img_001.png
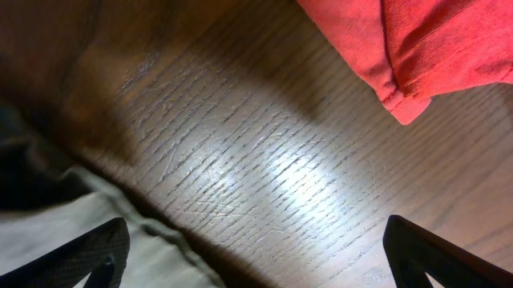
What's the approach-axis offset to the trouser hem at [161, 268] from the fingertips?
3.0 centimetres.

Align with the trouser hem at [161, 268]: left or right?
Left.

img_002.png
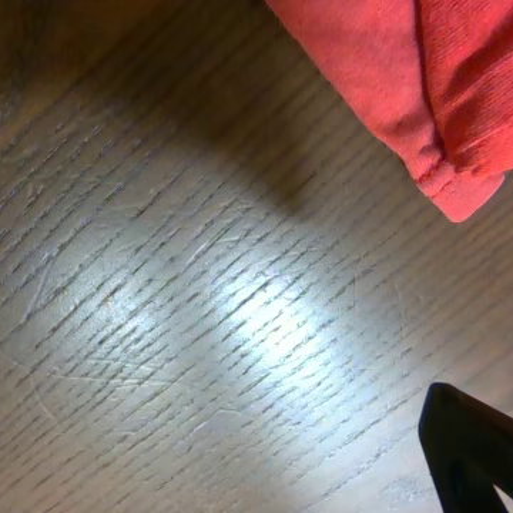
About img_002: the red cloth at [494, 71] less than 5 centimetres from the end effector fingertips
No.

